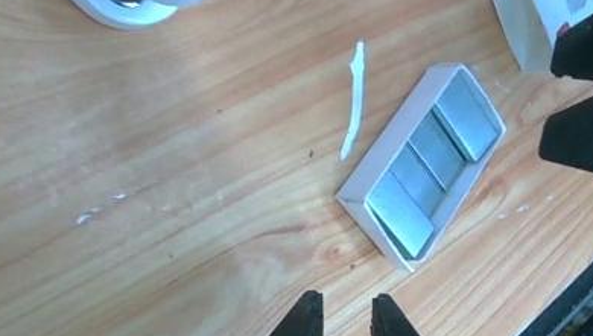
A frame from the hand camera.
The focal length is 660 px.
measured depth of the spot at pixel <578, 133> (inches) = 6
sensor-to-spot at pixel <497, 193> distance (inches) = 9
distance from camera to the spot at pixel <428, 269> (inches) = 8
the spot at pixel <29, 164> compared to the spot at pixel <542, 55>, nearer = spot at pixel <29, 164>
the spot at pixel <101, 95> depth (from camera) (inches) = 6
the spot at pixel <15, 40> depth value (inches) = 6
